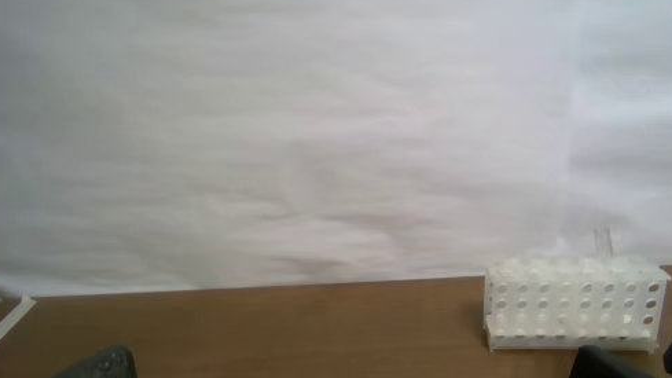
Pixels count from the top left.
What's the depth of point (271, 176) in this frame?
Roughly 65.4 cm.
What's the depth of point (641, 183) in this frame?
Roughly 62.5 cm.
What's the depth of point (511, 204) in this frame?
Roughly 64.3 cm.
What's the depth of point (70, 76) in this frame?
Roughly 63.6 cm.
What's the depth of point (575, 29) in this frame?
Roughly 58.0 cm.
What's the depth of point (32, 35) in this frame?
Roughly 62.5 cm.
